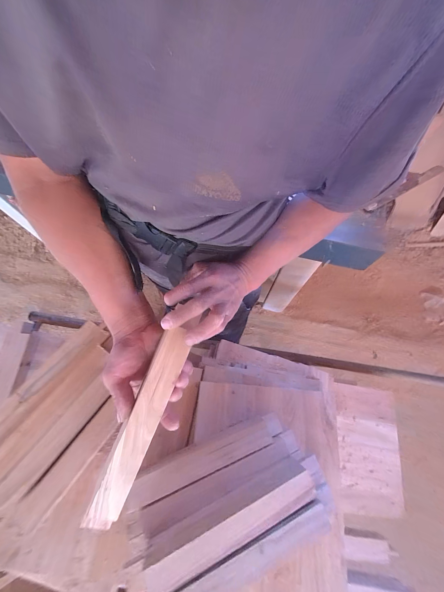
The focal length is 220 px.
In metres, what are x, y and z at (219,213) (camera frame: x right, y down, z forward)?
(-0.003, -0.102, 0.270)

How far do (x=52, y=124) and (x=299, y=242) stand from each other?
12.19 inches

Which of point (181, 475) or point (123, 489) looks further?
point (181, 475)

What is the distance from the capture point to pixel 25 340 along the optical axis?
0.540 meters

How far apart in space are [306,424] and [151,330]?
37.2 centimetres

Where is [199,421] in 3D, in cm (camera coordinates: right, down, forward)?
(-4.4, 24.3, 42.2)

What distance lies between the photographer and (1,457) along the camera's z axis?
0.334 m

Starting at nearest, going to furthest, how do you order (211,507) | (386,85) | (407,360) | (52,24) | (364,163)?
1. (52,24)
2. (386,85)
3. (364,163)
4. (211,507)
5. (407,360)

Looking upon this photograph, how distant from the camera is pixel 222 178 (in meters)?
0.206

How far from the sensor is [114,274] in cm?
30.4

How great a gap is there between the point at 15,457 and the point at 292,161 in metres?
0.556

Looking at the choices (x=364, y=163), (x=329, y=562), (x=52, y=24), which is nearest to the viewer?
(x=52, y=24)

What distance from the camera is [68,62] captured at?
0.445ft

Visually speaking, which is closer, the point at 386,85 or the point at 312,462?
the point at 386,85

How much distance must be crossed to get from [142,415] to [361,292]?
1.561 meters

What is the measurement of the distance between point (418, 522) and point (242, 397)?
4.510ft

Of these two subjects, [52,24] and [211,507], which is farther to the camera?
[211,507]

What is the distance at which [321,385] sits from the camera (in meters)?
0.527

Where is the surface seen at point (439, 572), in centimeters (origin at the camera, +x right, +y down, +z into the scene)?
(93.9, 119.2, 93.9)

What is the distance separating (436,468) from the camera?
1.096 meters

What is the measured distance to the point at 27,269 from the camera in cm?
147.1

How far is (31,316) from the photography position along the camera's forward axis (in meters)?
0.701

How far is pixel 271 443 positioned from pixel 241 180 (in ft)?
1.372
